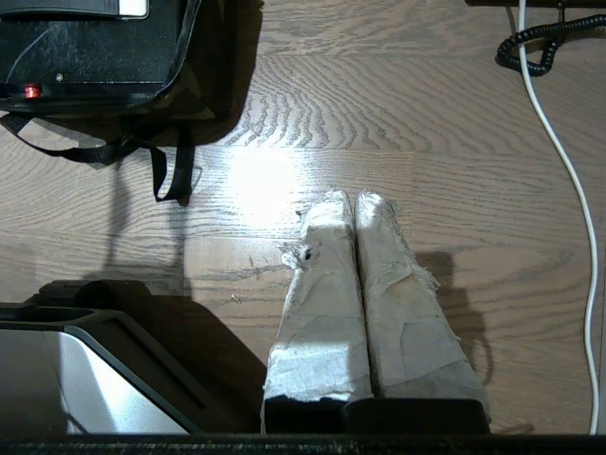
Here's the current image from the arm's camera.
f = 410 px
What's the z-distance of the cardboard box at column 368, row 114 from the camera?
no cardboard box in view
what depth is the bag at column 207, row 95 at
approximately 511 millimetres
